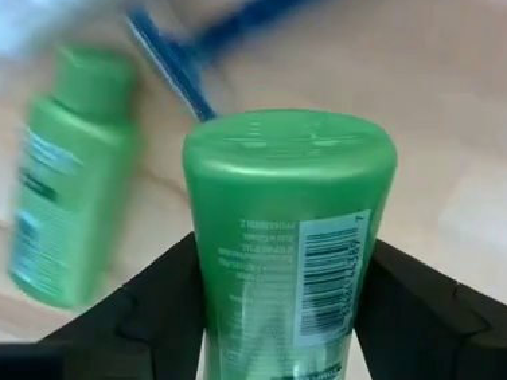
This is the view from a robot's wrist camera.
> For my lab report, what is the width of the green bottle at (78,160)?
3.6 centimeters
